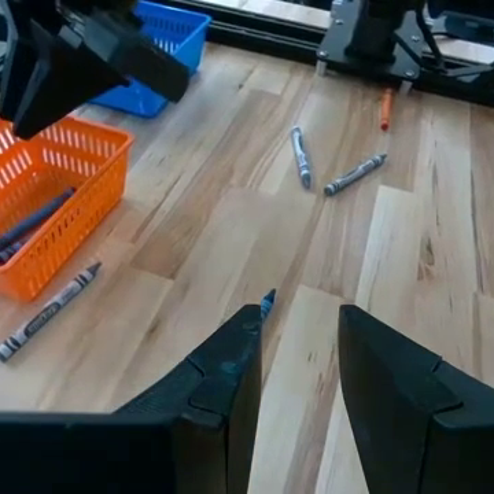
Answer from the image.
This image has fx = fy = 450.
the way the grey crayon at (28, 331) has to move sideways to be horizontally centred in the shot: right.
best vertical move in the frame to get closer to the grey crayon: down
